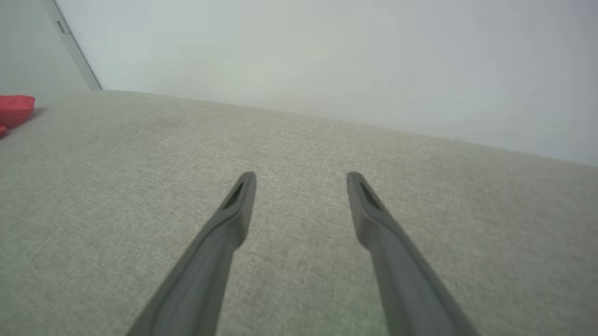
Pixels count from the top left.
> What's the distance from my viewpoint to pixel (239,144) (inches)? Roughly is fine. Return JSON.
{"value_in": 9}
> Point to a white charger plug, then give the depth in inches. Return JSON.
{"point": null, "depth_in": null}
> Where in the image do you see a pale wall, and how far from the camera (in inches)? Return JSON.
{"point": [327, 56], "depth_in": 16}
